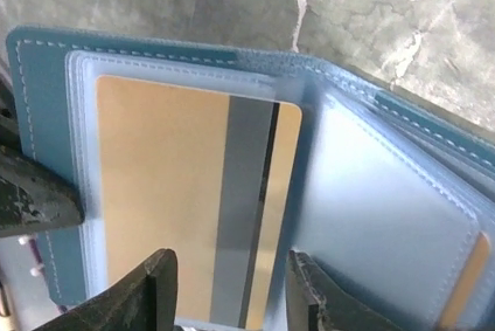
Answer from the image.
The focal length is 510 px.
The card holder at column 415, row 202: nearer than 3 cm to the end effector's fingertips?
no

